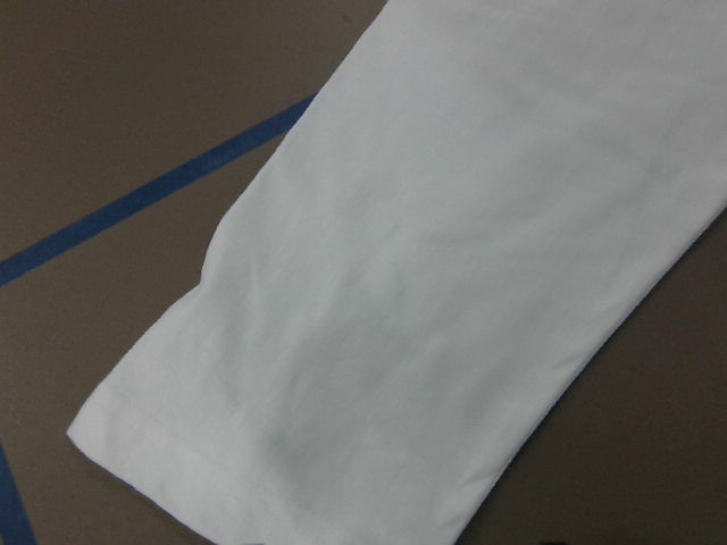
[INFO] the surface at (226,352) → the surface at (110,200) length: 8.5 centimetres
[INFO] camera-to-surface at (354,374) distance: 18.4 centimetres
[INFO] the surface at (462,499) vs the surface at (451,102) farther: The surface at (451,102)
